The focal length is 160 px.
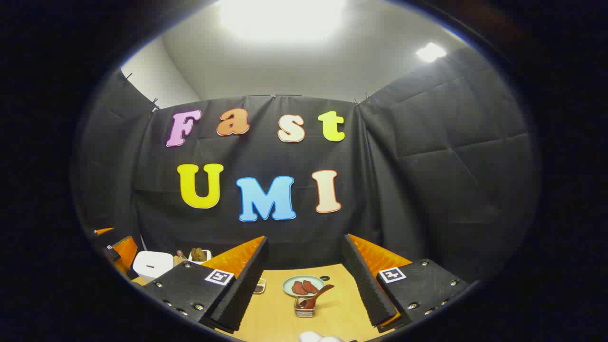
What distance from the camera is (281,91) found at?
2.43 meters

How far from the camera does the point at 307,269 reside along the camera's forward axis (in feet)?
2.38

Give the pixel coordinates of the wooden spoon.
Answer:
(317,294)

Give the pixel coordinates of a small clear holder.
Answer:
(304, 308)

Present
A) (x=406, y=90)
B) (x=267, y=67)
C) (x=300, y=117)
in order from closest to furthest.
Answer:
(x=406, y=90) < (x=300, y=117) < (x=267, y=67)

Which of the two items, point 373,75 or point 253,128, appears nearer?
point 253,128

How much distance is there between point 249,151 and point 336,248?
893 mm

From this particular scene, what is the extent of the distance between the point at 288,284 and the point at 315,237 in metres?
0.39

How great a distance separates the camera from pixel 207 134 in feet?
2.82

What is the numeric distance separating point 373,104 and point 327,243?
3.987 feet

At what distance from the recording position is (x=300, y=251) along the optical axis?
84.1 centimetres

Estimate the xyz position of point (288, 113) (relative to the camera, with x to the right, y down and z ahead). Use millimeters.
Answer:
(-124, -505, 1043)

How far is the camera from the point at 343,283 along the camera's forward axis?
534mm

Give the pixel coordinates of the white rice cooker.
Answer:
[152, 265]

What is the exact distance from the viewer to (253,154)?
35.94 inches

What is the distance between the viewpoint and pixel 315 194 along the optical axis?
945mm

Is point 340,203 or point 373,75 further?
point 373,75

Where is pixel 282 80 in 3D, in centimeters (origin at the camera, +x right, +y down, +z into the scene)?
(-40.2, -190.5, 222.4)

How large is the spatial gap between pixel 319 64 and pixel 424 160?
238.8 centimetres

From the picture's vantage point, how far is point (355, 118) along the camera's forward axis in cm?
115.1
